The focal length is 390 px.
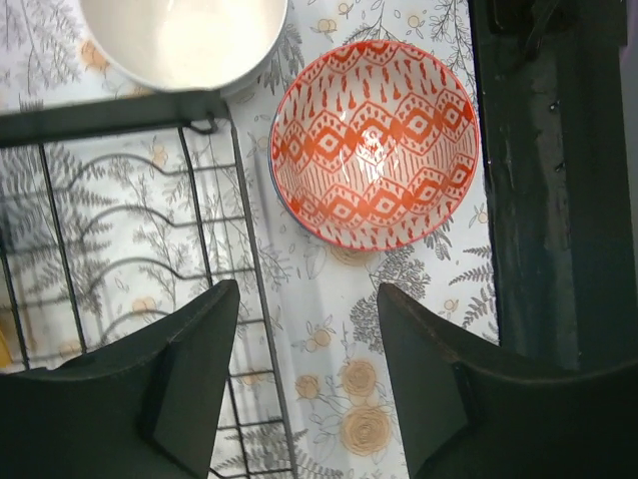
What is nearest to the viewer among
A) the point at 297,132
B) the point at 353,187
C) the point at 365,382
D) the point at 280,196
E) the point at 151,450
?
the point at 151,450

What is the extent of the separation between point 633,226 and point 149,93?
0.375m

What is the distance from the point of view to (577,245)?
0.319 metres

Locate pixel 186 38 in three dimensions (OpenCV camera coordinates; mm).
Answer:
(-95, -145, 280)

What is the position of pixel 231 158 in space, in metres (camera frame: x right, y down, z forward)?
(-0.063, -0.059, 0.286)

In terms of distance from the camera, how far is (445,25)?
30.5 centimetres

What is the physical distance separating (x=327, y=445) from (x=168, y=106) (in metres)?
0.263

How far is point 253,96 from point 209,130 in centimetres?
4.1

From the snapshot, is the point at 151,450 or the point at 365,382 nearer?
the point at 151,450

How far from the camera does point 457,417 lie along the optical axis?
0.070m

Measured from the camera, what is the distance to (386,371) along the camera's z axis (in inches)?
11.89

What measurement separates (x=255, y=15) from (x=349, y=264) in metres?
0.190

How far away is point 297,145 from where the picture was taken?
0.253 m

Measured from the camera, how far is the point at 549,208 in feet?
1.040

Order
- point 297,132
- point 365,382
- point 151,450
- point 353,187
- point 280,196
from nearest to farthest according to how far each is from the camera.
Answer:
point 151,450 → point 280,196 → point 297,132 → point 353,187 → point 365,382

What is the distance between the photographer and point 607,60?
0.321 metres

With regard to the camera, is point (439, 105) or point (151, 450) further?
point (439, 105)

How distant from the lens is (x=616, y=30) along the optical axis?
0.322 metres

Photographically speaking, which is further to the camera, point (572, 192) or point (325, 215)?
point (572, 192)

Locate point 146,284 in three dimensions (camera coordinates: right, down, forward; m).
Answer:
(-0.125, 0.032, 0.281)

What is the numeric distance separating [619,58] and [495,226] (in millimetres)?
172

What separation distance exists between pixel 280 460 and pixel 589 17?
42.6cm

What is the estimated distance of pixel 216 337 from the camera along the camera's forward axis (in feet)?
0.381
